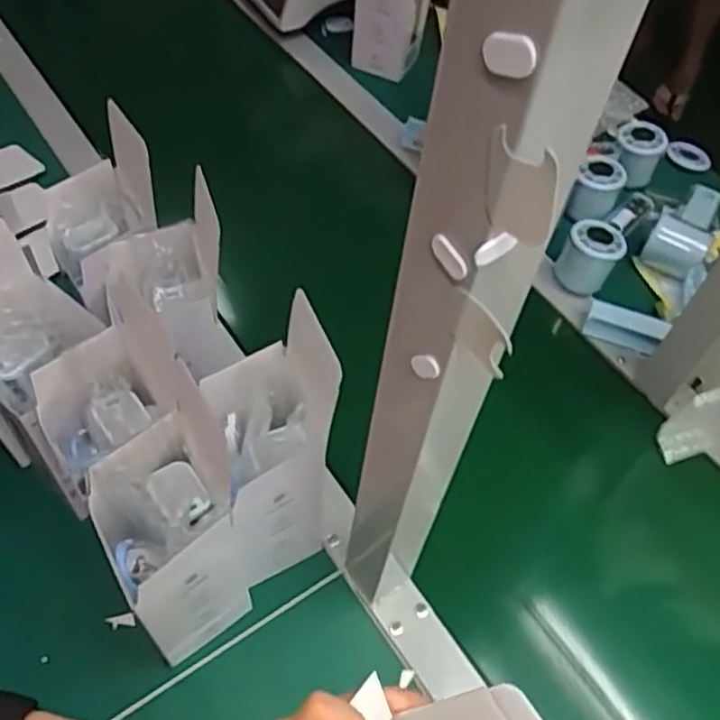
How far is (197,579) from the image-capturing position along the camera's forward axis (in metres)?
0.427

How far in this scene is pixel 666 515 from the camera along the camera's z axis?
0.770 m

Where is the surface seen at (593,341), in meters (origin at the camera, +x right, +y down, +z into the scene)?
(0.234, -0.019, 0.716)

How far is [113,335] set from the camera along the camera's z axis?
453mm

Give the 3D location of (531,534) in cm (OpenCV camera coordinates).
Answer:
(22.3, 22.6, 92.4)

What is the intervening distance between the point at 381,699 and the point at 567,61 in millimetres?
298

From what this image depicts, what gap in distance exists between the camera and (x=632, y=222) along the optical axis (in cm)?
76.5

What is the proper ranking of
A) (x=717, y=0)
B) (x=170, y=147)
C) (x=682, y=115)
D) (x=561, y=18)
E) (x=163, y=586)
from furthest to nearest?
(x=682, y=115), (x=717, y=0), (x=170, y=147), (x=163, y=586), (x=561, y=18)

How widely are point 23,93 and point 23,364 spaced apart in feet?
2.484

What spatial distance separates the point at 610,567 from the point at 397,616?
0.388 metres

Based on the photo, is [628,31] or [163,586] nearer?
[628,31]

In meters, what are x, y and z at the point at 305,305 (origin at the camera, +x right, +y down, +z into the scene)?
(-0.033, -0.033, 0.432)

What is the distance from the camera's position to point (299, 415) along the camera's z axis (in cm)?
42.7

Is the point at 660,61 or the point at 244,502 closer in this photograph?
the point at 244,502

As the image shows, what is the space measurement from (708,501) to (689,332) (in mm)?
230

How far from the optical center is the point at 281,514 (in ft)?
1.543

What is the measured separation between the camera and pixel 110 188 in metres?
0.538

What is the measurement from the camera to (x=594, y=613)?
88.2 cm

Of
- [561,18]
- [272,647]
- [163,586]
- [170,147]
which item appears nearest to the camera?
[561,18]

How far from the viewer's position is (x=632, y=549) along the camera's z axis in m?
0.812

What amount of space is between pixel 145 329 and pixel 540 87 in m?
0.329

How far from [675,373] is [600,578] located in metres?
0.317

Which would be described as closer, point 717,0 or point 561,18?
point 561,18
